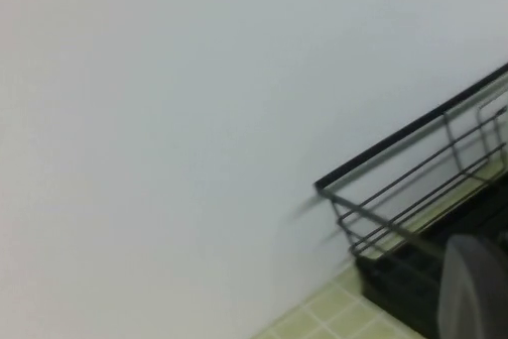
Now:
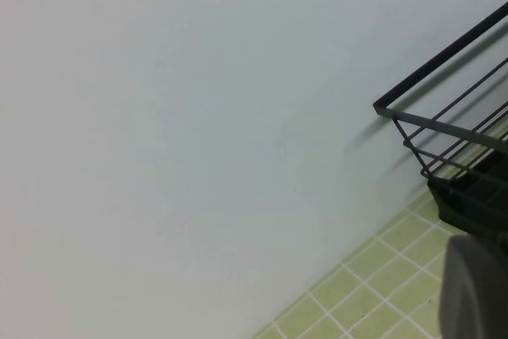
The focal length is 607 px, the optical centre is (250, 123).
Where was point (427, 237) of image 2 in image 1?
[350, 311]
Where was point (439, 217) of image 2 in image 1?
[362, 293]
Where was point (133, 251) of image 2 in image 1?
[76, 304]
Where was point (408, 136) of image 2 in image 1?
[341, 216]
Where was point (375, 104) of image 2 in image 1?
[315, 183]
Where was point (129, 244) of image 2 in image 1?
[73, 297]
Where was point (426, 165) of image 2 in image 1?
[354, 244]
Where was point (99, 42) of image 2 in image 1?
[76, 106]
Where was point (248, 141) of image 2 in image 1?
[199, 208]
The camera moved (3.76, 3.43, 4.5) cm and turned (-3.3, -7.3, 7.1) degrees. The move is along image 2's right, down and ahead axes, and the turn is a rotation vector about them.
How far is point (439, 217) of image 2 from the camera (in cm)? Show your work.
Same point in image 1: (362, 293)
Lens distortion: small
Without the rotation = (362, 293) rotated by (3.3, 7.3, -7.1) degrees = (461, 241)
Disparity in y = 241 - 217 = 24 px
Pixels from centre = 241 - 123 = 118 px
Depth = (focal length * move down - pixels from centre * move ahead) / disparity = (607 * 3.43 - 118 * 4.5) / 24 = (2082.01 - 531) / 24 = 1551.01 / 24 = 64.6 cm
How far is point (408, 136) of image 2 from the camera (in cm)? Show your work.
Same point in image 1: (341, 216)
Lens distortion: small
Without the rotation = (341, 216) rotated by (3.3, 7.3, -7.1) degrees = (430, 166)
Disparity in y = 166 - 136 = 30 px
Pixels from centre = 166 - 123 = 43 px
Depth = (focal length * move down - pixels from centre * move ahead) / disparity = (607 * 3.43 - 43 * 4.5) / 30 = (2082.01 - 193.5) / 30 = 1888.51 / 30 = 63.0 cm
